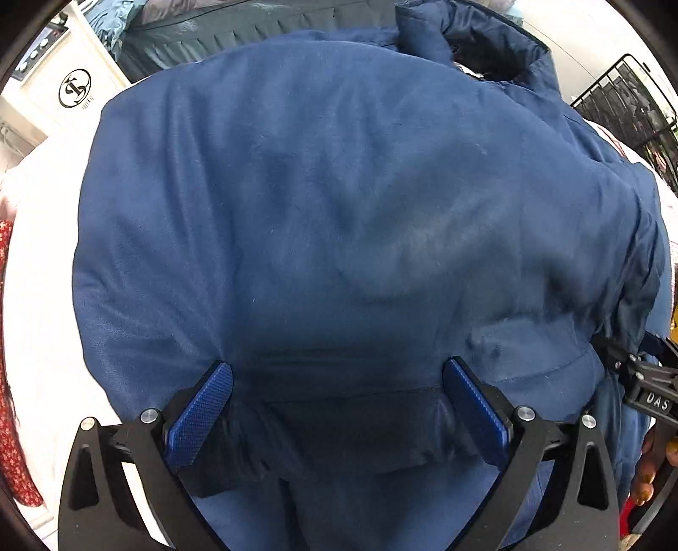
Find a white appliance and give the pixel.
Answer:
(76, 88)

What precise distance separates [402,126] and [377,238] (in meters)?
0.063

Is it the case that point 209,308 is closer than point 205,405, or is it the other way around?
point 205,405

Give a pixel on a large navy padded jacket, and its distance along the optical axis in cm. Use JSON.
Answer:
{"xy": [339, 211], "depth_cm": 11.0}

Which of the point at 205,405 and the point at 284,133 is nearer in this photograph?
the point at 205,405

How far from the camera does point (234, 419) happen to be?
108 mm

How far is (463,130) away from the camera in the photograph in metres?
0.115

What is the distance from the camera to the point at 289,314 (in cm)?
11.1

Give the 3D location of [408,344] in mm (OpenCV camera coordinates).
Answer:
(33, 29, 116)

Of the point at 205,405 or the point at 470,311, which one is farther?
the point at 470,311

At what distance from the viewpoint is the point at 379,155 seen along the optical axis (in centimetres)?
11.0

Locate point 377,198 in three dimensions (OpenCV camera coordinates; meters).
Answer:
(0.018, -0.038, 0.111)

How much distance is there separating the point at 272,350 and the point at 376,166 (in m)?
0.096

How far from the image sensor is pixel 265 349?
0.363 feet

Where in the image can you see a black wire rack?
(626, 106)

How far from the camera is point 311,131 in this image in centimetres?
10.6

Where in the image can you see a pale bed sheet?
(38, 296)

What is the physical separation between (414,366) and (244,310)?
8.4 cm

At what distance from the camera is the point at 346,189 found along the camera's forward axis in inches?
4.29

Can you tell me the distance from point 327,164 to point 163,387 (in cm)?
13.3

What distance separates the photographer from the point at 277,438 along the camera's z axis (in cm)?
10.8
